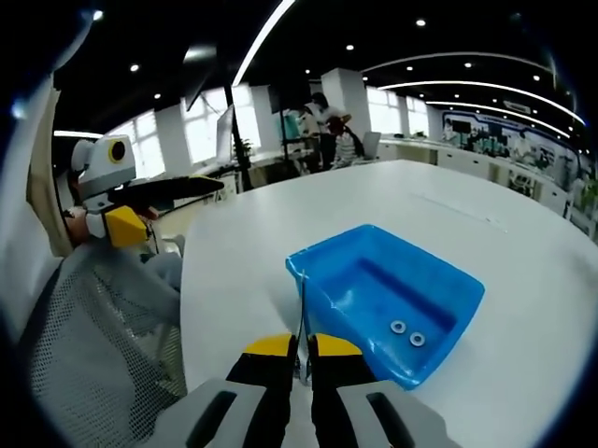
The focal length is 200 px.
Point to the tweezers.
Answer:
(301,299)

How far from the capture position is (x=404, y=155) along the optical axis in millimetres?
2690

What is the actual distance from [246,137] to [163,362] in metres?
4.45

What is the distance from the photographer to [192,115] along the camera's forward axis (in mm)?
3038

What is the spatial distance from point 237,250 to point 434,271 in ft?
0.99

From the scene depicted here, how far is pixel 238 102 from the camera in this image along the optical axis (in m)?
3.38

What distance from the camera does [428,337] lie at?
0.456 ft

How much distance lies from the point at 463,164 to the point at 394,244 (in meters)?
2.60

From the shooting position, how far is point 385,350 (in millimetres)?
141

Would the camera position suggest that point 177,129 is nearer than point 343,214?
No

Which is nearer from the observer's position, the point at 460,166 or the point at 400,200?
the point at 400,200

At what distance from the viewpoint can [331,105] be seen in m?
3.50

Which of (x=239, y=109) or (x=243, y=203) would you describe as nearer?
(x=243, y=203)

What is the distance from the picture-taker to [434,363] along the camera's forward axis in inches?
3.15

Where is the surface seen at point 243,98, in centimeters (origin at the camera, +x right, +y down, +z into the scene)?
(-128.0, -309.6, 337.8)

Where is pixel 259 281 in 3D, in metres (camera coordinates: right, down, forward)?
(-0.057, 0.057, 0.256)

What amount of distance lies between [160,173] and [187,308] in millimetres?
4366

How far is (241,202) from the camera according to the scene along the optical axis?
1.964 ft
